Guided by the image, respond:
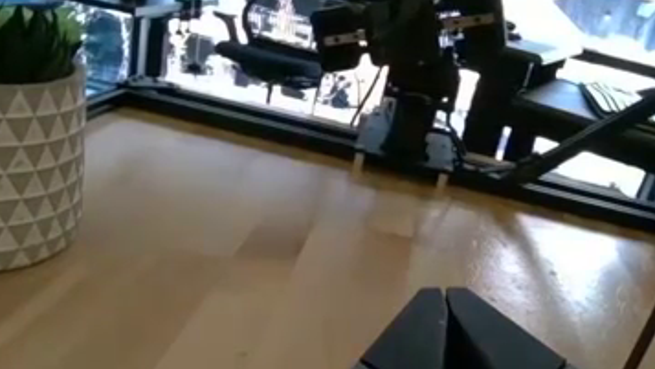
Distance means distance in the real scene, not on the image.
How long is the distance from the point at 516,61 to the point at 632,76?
300.2cm

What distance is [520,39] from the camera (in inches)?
47.50

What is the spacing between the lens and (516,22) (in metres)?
1.341

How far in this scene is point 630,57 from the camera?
354.7 centimetres

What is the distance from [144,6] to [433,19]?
5.776 ft

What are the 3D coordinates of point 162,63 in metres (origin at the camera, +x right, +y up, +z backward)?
(-0.608, 0.449, -2.301)

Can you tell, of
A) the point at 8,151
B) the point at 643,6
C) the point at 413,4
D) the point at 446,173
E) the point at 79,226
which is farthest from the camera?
the point at 643,6

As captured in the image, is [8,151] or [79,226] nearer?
[8,151]

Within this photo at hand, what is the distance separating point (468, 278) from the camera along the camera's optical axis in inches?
20.36

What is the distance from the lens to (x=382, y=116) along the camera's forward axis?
2.696 feet

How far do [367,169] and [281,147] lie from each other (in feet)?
0.370

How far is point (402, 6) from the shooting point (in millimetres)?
557

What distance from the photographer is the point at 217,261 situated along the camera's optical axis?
46.7cm

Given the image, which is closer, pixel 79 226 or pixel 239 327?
pixel 239 327

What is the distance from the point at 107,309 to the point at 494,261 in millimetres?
346

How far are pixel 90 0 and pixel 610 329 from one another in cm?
197.8

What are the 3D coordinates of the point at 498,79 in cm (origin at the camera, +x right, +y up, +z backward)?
(31.9, 19.4, -108.7)

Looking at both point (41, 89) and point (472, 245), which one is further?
point (472, 245)

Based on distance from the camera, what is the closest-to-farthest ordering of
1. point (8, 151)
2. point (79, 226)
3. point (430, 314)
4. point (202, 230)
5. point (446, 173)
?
point (430, 314), point (8, 151), point (79, 226), point (202, 230), point (446, 173)

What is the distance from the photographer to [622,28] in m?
3.507

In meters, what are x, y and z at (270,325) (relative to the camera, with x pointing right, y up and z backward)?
(-0.037, -0.095, -0.401)

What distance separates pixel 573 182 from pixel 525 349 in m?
0.777

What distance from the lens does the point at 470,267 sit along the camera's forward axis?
1.774ft
